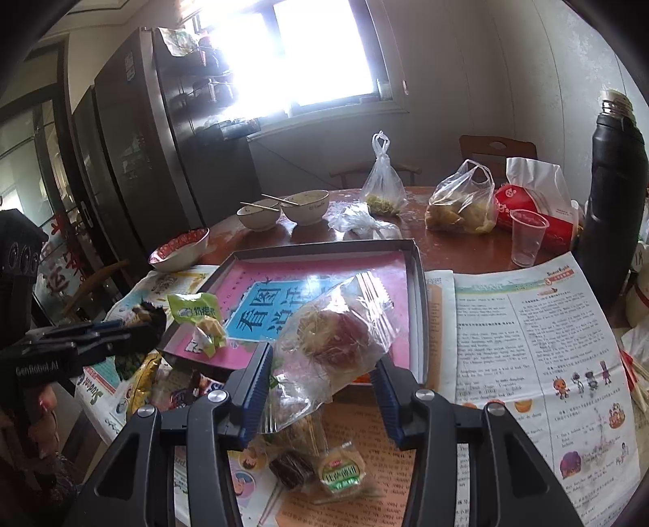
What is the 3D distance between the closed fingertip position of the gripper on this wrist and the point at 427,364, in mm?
98

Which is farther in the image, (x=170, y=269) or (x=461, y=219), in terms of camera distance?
(x=170, y=269)

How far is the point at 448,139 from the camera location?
1021 mm

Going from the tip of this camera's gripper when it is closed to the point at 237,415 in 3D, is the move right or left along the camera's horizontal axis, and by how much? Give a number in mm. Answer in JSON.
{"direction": "left", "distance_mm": 29}

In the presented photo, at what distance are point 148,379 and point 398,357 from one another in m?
0.287

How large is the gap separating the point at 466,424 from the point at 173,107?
1.224 meters

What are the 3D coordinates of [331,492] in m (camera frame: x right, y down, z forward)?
(0.006, 0.142, 0.125)

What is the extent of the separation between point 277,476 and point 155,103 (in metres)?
1.163

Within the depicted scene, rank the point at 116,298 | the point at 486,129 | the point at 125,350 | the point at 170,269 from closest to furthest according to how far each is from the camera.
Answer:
the point at 125,350, the point at 170,269, the point at 486,129, the point at 116,298

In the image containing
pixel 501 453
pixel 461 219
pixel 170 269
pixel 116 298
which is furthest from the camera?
pixel 116 298

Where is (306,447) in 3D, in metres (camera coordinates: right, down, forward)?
(-0.011, 0.118, 0.151)

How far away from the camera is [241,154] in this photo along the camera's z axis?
1207 millimetres

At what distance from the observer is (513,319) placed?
22.6 cm

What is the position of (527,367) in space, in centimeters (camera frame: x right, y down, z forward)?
(20.5, 8.4, 17.4)

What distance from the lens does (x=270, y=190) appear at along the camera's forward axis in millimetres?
1437

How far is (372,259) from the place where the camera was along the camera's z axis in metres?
0.351

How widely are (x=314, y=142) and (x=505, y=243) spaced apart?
46.58 inches

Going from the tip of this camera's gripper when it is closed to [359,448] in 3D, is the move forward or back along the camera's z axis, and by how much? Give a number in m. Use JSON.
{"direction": "forward", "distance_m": 0.038}

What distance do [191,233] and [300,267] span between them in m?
0.392

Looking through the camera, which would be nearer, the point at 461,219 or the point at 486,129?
the point at 461,219

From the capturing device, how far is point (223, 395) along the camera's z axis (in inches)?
3.03

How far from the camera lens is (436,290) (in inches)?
11.46

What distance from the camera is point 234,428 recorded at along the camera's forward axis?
67mm

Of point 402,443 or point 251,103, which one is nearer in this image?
point 402,443

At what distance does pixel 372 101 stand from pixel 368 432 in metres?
1.390

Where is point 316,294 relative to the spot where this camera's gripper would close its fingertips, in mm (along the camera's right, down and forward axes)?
(-8, -22, 193)

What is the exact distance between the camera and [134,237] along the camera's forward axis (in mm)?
1068
